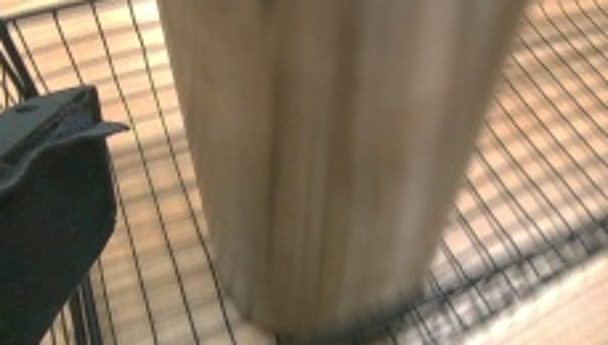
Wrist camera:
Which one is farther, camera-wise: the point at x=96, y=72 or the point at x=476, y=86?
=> point at x=96, y=72
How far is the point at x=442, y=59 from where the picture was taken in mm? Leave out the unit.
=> 107
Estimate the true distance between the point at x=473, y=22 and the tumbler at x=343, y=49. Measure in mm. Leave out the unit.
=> 25
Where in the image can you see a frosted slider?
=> can't see any frosted slider
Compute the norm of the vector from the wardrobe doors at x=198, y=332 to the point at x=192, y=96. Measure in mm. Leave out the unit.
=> wardrobe doors not visible
